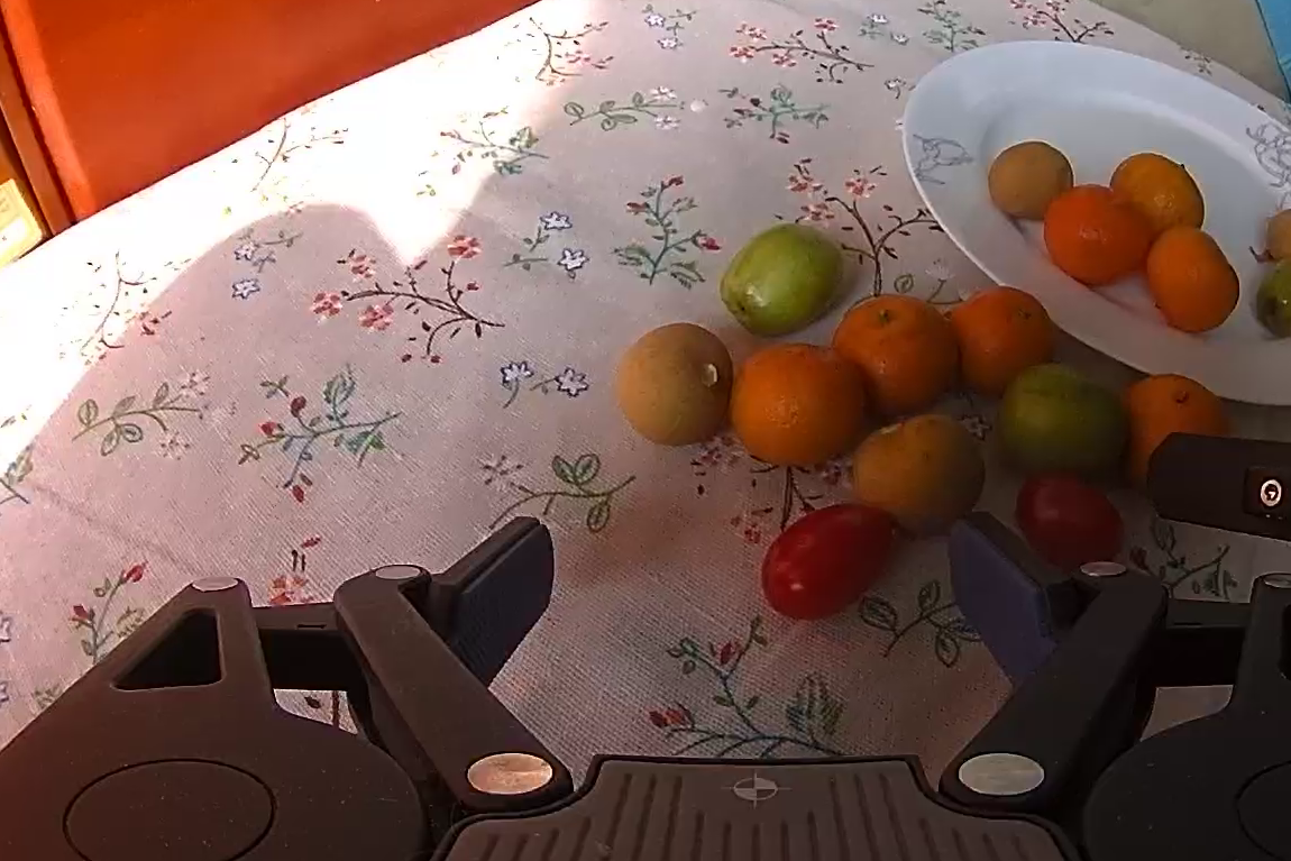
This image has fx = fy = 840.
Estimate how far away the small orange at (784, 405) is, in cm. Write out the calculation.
Physical size ≈ 3.0 cm
Opposite edges: (730, 405), (864, 405)
Apparent size = 864 - 730 = 134 px
Distance = focal length * physical size / apparent size = 840 * 3.0 / 134 = 18.8 cm
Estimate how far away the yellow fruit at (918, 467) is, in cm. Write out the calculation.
Physical size ≈ 2.8 cm
Opposite edges: (869, 436), (974, 503)
Apparent size = sqrt((974 - 869)^2 + (503 - 436)^2) = 125 px
Distance = focal length * physical size / apparent size = 840 * 2.8 / 125 = 18.8 cm
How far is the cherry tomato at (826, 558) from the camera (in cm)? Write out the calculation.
Physical size ≈ 3.0 cm
Opposite edges: (776, 609), (877, 508)
Apparent size = sqrt((877 - 776)^2 + (609 - 508)^2) = 143 px
Distance = focal length * physical size / apparent size = 840 * 3.0 / 143 = 17.6 cm
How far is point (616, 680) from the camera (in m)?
0.155
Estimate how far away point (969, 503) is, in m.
0.178
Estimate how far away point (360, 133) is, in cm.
28.1
